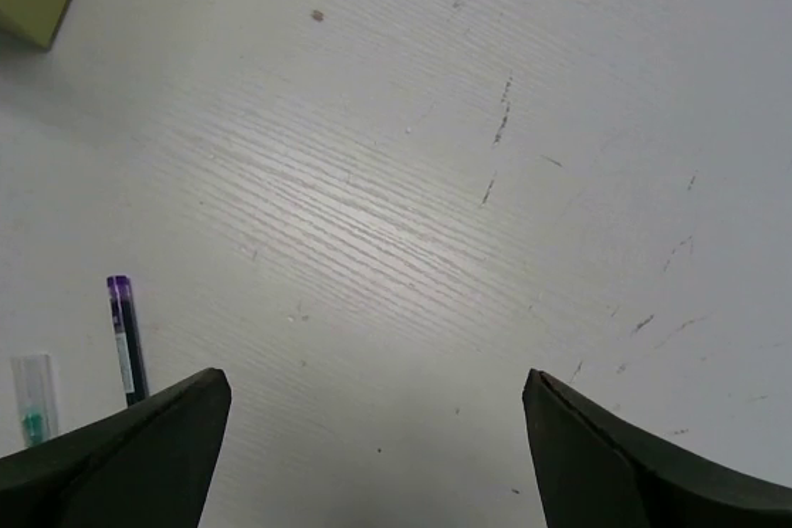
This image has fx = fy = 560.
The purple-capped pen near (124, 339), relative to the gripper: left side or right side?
The purple-capped pen near (124, 339)? left.

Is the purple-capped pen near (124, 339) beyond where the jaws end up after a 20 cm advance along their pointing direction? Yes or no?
No

